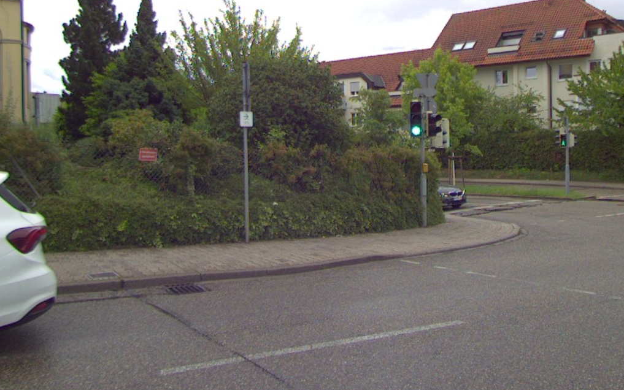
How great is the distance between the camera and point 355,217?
500 inches

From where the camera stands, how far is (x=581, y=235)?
12780 mm

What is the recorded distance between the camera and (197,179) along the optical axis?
11329mm

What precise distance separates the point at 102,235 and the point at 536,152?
39.7 metres

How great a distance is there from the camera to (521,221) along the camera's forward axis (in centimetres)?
1651

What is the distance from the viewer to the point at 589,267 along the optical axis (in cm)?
869

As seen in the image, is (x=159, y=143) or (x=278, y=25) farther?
(x=278, y=25)

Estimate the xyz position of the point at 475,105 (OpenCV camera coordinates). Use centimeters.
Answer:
(1213, -641, 4469)

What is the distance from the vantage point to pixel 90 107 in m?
20.9

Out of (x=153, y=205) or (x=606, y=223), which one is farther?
(x=606, y=223)

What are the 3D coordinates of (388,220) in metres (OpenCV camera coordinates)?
(1.69, 0.54, 13.64)

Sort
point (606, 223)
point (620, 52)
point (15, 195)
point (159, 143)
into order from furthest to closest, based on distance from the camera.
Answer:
point (620, 52) > point (606, 223) > point (159, 143) > point (15, 195)

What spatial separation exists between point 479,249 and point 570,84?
1221 inches

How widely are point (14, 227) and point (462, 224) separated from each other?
38.1ft

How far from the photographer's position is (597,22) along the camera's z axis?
46.9m

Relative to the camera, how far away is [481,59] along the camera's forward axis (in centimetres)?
4908

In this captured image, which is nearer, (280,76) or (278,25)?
(280,76)

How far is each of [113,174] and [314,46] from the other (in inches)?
338

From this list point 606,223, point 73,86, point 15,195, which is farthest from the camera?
point 73,86

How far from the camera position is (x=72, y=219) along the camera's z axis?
4.83 meters

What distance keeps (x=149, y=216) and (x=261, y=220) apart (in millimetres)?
2154

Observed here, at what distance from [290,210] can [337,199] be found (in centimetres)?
129

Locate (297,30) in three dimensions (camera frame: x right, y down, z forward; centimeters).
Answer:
(-44, -461, 1731)
